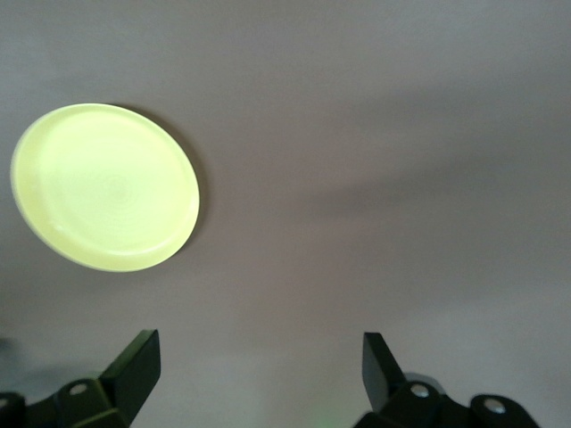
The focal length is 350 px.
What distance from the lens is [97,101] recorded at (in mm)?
340

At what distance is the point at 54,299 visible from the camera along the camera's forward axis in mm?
425

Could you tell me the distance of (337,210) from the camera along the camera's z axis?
0.403 m

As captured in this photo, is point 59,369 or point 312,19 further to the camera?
point 59,369

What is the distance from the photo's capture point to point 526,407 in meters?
0.562

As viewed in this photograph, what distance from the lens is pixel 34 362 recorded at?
46.0cm

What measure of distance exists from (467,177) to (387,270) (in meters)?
0.146

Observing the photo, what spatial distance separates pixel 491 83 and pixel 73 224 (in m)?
0.477

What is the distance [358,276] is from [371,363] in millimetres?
316

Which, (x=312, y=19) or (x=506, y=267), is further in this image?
(x=506, y=267)

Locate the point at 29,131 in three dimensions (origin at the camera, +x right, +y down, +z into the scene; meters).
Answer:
(-0.252, -0.082, 0.334)

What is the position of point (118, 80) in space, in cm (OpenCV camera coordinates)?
(-16.5, -13.2, 33.4)

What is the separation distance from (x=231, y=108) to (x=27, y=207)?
0.242 metres

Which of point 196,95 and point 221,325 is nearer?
point 196,95

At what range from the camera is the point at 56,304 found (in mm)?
427

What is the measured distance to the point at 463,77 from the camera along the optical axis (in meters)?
0.355

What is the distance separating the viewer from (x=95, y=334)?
45.0 centimetres
